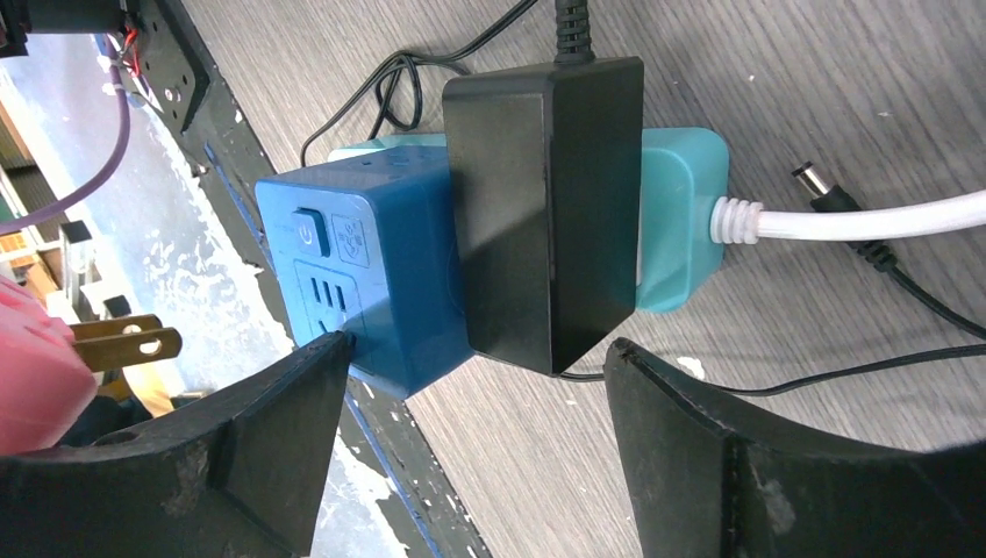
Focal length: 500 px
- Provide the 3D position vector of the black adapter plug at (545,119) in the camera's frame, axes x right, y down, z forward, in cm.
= (1.2, -3.3, 9.9)
